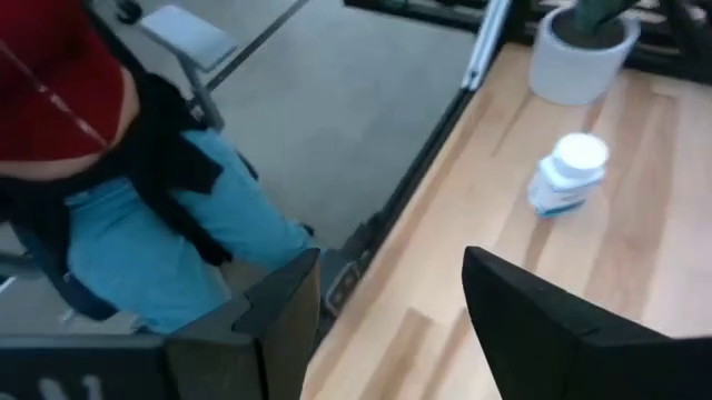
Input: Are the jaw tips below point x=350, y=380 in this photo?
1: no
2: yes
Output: 1
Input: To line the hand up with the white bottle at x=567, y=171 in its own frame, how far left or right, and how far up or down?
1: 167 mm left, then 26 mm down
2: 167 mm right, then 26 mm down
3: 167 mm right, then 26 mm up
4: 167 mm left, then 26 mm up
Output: 2
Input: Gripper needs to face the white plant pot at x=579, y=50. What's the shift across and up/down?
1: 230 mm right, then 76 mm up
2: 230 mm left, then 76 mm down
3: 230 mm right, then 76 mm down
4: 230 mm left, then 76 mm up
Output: 1
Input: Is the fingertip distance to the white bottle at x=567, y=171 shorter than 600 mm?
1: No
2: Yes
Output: 2
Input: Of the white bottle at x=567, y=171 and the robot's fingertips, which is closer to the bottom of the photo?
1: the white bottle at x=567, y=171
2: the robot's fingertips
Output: 2
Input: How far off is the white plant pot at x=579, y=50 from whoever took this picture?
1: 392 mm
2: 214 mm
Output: 1
